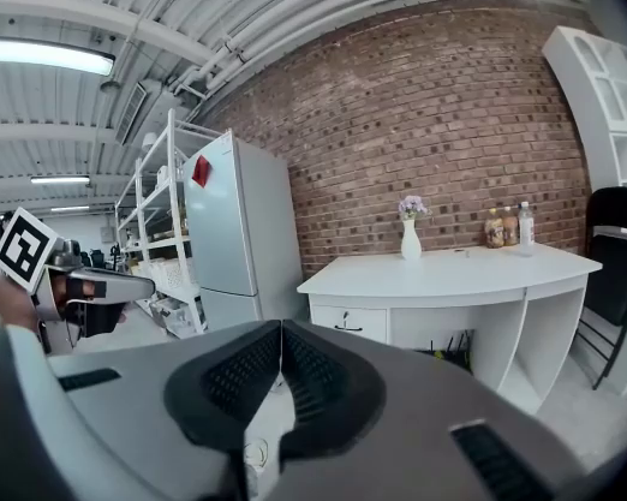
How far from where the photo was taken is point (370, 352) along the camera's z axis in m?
0.070

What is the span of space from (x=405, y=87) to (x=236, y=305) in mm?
1686

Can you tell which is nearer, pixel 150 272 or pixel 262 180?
pixel 262 180

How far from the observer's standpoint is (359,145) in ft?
3.532

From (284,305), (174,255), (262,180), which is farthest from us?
(174,255)

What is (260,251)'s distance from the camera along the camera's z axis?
92.3cm

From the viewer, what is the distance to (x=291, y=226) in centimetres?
124.9

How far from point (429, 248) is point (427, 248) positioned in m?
0.014

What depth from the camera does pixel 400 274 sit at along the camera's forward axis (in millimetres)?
747

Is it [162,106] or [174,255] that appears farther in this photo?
[174,255]

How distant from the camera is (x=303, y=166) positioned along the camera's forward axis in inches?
49.62

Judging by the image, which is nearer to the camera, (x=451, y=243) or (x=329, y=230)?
(x=451, y=243)

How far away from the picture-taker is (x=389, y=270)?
813 mm

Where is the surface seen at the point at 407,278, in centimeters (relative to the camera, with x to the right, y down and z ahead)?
(36.7, 11.0, 68.8)

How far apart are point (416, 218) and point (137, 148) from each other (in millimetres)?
3685

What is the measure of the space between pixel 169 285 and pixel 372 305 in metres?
1.509

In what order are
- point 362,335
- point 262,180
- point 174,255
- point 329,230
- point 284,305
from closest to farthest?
point 362,335 → point 262,180 → point 284,305 → point 329,230 → point 174,255

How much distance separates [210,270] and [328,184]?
0.952m

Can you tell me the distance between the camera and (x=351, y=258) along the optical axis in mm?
1179

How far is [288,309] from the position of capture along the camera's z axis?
116.4 cm

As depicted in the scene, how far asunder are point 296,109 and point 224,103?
3.359 feet

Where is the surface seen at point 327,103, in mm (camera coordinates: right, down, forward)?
(136, -1048, 1087)

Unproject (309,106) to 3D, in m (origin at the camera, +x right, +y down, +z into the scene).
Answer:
(0.003, -1.083, 1.140)
